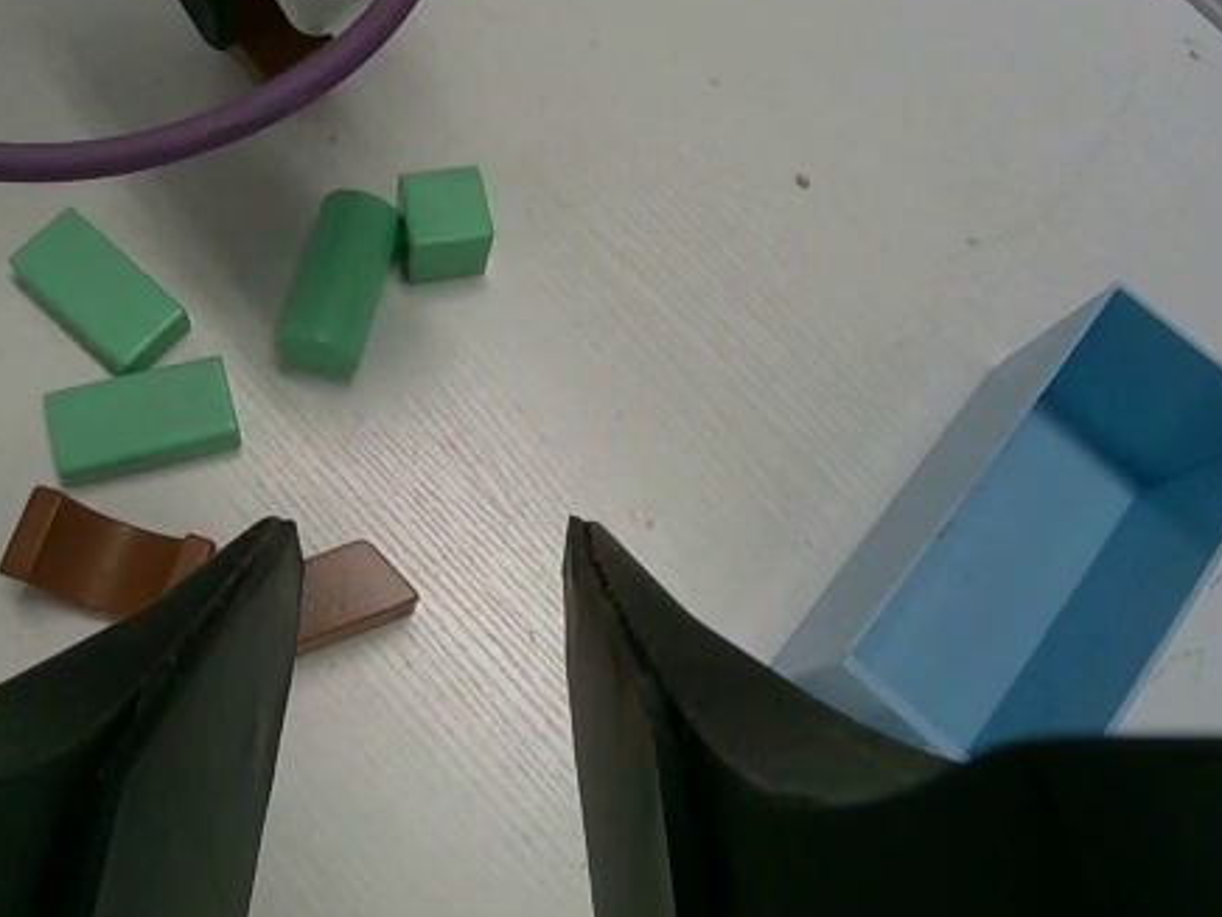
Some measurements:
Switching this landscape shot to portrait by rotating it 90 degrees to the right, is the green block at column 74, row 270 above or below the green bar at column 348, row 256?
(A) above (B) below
(A) above
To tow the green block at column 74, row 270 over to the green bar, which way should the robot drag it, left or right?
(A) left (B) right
(B) right
